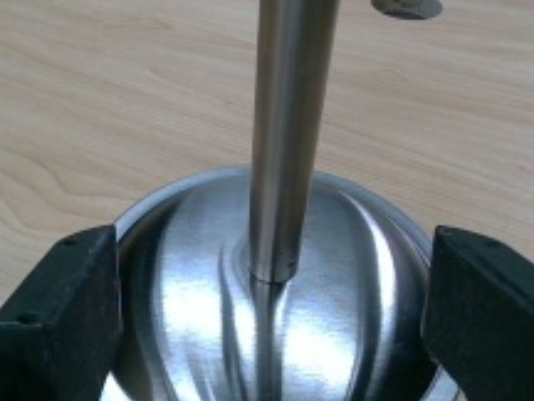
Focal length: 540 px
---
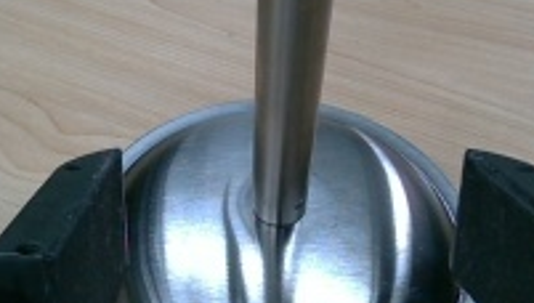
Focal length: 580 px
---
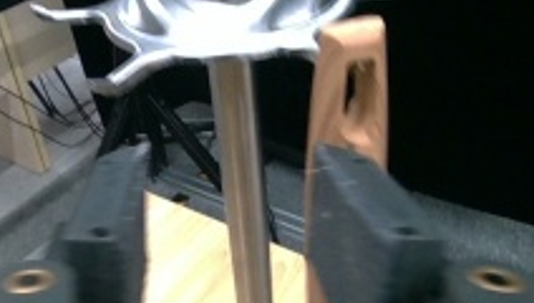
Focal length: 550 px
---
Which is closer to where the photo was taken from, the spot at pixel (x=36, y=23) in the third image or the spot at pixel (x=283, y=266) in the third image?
The spot at pixel (x=283, y=266) in the third image sits closer.

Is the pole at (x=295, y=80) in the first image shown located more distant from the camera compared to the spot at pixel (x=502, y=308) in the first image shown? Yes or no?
Yes

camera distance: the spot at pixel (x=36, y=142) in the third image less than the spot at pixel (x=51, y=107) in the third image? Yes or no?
Yes

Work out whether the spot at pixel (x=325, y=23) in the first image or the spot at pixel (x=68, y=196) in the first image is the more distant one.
The more distant is the spot at pixel (x=68, y=196) in the first image.

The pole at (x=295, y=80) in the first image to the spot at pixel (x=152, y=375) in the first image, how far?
Best guess: 4.2 inches.

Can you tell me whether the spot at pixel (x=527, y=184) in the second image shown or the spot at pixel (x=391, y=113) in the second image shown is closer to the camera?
The nearer one is the spot at pixel (x=527, y=184) in the second image shown.

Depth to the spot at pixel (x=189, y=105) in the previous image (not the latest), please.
The camera is 10.2 inches from the spot at pixel (x=189, y=105) in the previous image (not the latest).

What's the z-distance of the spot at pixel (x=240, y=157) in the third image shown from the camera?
Close to 8.5 inches.

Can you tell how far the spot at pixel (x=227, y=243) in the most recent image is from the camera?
Roughly 25.1 inches from the viewpoint.

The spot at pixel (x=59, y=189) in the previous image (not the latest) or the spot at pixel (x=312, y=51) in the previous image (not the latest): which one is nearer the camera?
The closer one is the spot at pixel (x=59, y=189) in the previous image (not the latest).

